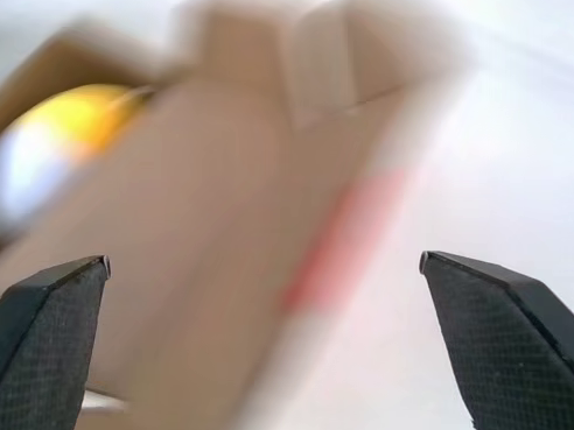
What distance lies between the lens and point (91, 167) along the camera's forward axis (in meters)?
0.219

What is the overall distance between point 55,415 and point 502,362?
2.85 inches

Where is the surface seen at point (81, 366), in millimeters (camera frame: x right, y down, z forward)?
(-39, 28, 82)

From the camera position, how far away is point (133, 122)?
0.238 m

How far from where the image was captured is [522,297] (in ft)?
0.246

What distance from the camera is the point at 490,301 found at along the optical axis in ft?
0.264

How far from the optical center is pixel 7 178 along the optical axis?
21.0 centimetres

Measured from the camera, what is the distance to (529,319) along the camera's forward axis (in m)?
0.071

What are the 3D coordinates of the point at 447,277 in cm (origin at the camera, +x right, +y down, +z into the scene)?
(3.3, 1.3, 9.7)

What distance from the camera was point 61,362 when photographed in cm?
7.2

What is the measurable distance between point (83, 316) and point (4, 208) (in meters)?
0.156

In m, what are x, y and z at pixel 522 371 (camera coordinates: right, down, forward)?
(0.035, 0.024, 0.071)

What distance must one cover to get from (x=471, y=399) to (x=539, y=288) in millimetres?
24

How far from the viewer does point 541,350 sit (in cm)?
6.8

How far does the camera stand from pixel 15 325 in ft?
0.206

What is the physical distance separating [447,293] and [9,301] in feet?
0.269
